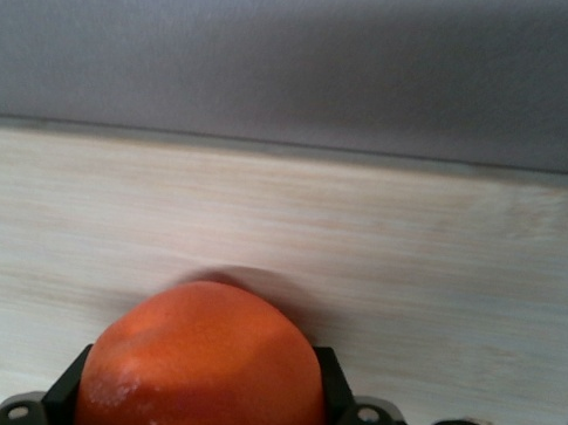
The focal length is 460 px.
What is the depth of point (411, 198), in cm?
13.0
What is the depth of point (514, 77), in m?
0.124
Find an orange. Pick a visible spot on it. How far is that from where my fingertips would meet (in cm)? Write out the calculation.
Where the fingertips would meet: at (209, 380), depth ≈ 16.4 cm
Orange: at (202, 388), depth ≈ 11.4 cm
Ahead = object depth − fingertip depth = 11.4 − 16.4 = -5.0 cm
Right of the fingertips ≈ 0.1 cm
Down from the fingertips ≈ -1.7 cm
Total distance = √(ahead² + right² + down²) = √((-5.0)² + 0.1² + (-1.7)²) = 5.3 cm
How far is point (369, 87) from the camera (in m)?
0.133
